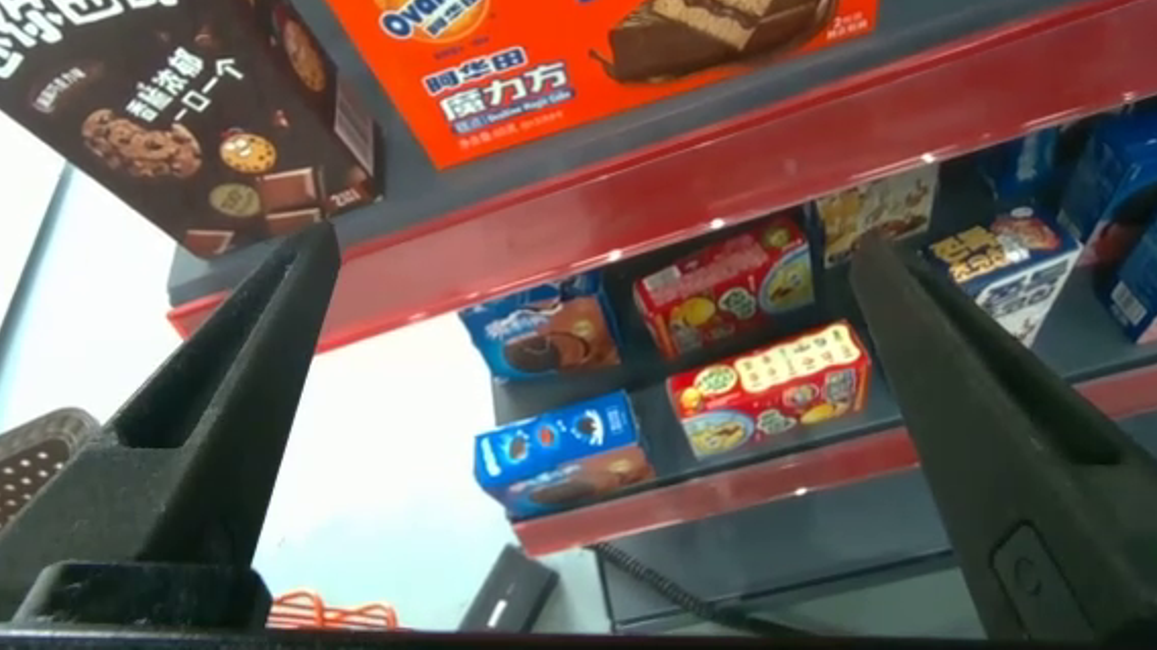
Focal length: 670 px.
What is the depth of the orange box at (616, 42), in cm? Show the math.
Actual span ≈ 15.1 cm
Endpoints: (355, 42), (830, 42)
Span in pixels = 830 − 355 = 475 px
Distance from the camera = focal length × actual span / span in pixels = 670 × 15.1 / 475 = 21.3 cm
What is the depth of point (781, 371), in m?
0.484
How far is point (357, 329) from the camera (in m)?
0.251
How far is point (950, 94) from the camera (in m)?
0.209
